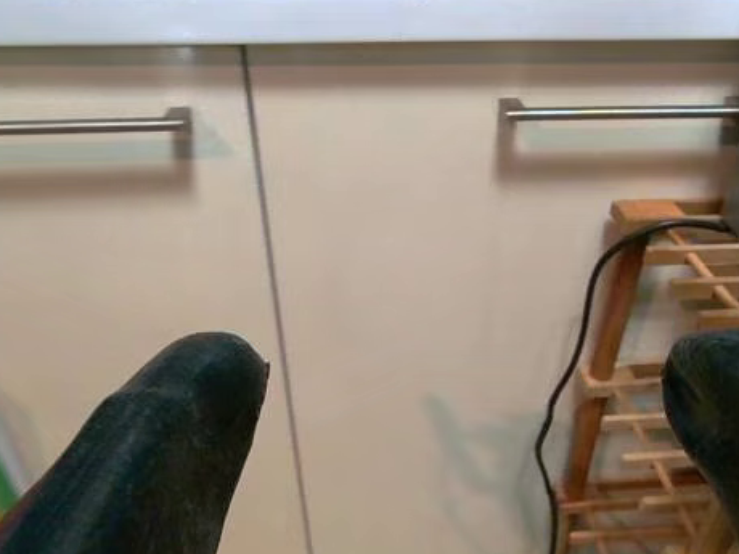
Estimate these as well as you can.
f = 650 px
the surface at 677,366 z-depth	10 centimetres
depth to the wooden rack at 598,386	57 centimetres
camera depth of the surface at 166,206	52 centimetres
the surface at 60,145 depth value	49 centimetres
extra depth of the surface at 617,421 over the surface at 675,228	10 centimetres
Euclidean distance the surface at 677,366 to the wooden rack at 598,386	51 centimetres
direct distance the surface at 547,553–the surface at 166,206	62 centimetres
